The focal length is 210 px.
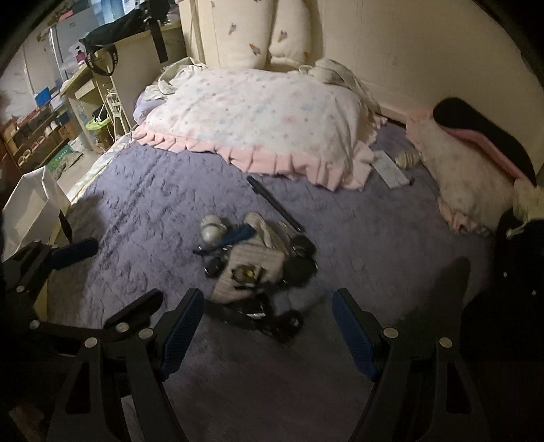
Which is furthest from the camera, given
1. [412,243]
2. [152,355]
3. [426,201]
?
[426,201]

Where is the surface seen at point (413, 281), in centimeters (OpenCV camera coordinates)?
(20.6, 6.4, 24.2)

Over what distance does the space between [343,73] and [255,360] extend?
57.3 cm

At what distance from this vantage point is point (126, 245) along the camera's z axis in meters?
0.301

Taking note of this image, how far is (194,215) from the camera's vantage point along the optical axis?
0.328m

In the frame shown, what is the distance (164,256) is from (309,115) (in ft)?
1.191

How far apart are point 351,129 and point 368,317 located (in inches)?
15.43

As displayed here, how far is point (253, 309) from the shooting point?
8.98 inches

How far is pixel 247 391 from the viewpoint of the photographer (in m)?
0.186

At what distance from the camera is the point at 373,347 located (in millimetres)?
64

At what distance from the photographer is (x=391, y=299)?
0.762 ft

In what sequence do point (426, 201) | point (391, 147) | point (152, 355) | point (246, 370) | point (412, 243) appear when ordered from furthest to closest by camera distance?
point (391, 147) → point (426, 201) → point (412, 243) → point (246, 370) → point (152, 355)

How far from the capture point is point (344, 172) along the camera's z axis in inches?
12.64

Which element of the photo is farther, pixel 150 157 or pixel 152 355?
pixel 150 157

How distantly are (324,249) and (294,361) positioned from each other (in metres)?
0.151

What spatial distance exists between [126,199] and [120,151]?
10.22 inches

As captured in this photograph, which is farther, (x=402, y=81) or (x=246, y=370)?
(x=402, y=81)

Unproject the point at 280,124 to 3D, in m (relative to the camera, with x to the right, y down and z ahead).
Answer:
(0.023, -0.218, 0.365)

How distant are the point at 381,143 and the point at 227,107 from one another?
379mm

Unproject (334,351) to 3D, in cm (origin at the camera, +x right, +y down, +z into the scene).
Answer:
(7.4, 13.1, 20.6)

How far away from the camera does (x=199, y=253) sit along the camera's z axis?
28.5cm

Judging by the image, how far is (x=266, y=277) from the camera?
234mm
